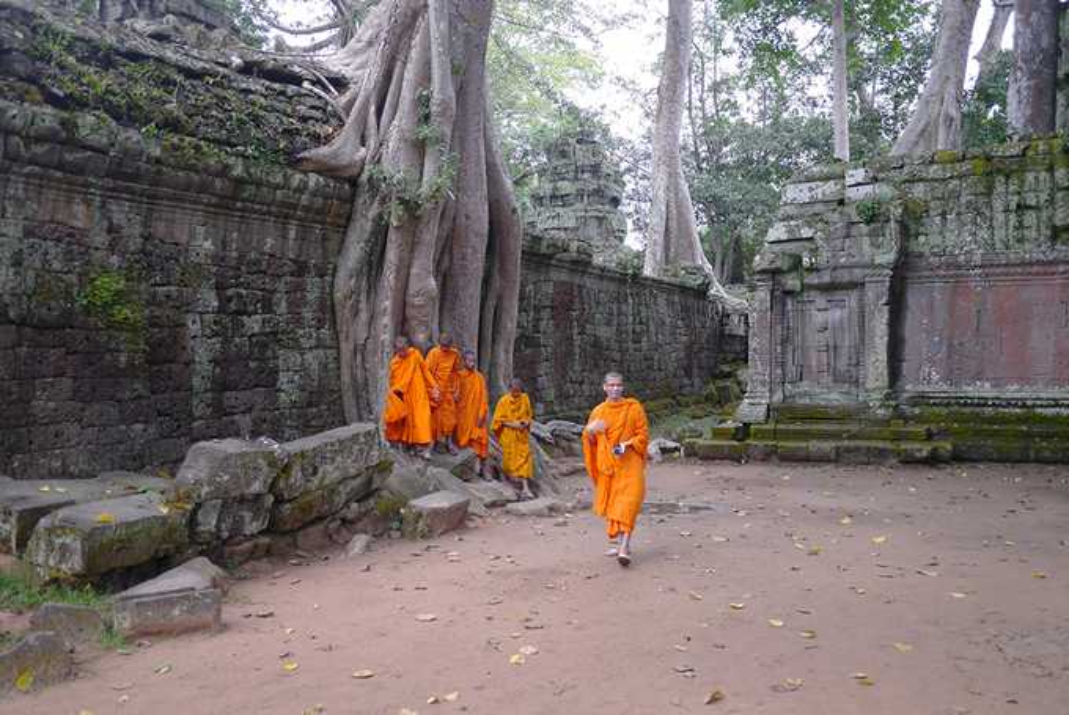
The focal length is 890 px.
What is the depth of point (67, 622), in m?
3.92
